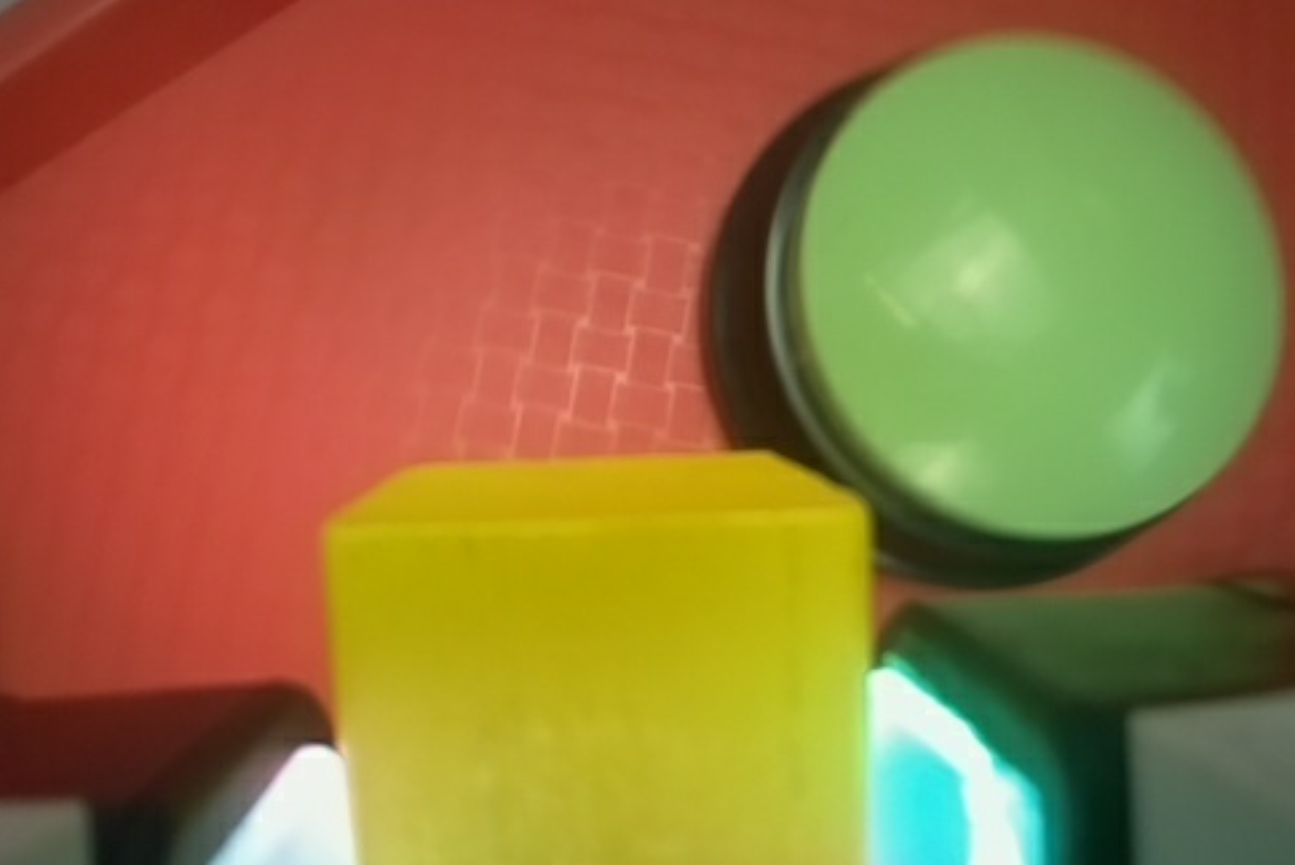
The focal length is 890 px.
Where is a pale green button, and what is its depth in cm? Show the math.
Position in the image: (1034, 306)
Edges: (880, 75), (1155, 522)
Size in pixels = sqrt((1155 - 880)^2 + (522 - 75)^2) = 525 px
Physical size: about 7.1 cm
Distance = focal length * physical size / size in pixels = 890 * 7.1 / 525 = 12.0 cm
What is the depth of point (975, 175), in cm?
11.5
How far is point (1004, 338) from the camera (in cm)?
11.3
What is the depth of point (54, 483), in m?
0.144
